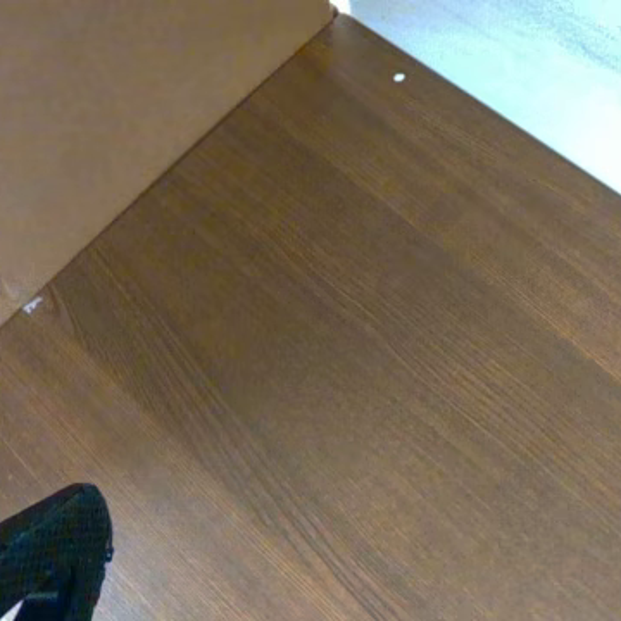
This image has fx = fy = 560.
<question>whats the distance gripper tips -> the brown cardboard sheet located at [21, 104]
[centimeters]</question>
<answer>around 43.3cm</answer>
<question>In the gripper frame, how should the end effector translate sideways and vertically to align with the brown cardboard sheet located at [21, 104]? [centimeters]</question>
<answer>26.0cm left, then 3.2cm up</answer>
